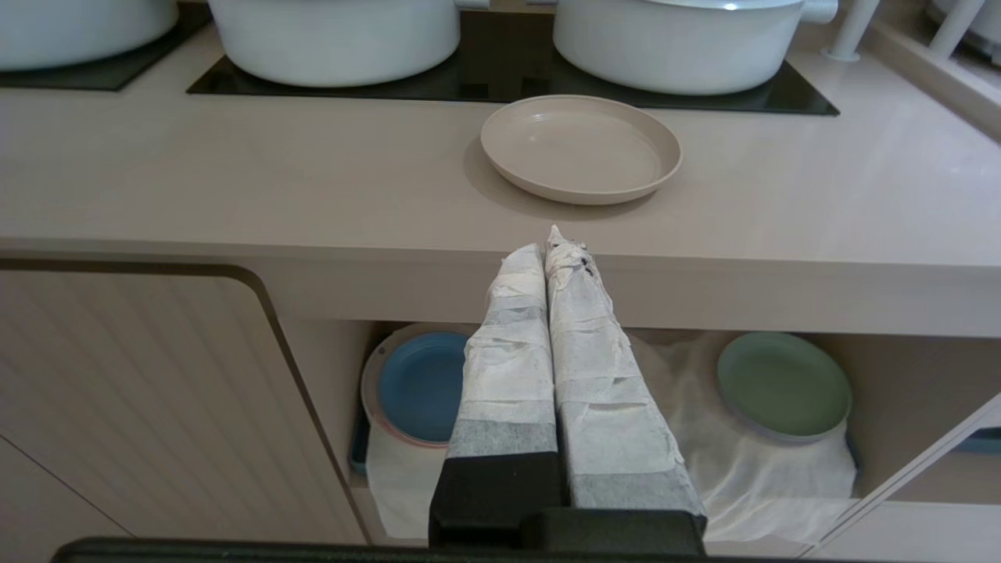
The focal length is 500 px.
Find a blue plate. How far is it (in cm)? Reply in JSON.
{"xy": [422, 370], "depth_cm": 81.4}
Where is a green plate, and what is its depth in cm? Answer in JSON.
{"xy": [783, 381], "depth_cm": 80.8}
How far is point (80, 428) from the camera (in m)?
0.590
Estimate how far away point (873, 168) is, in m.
0.520
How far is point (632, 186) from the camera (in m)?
0.478
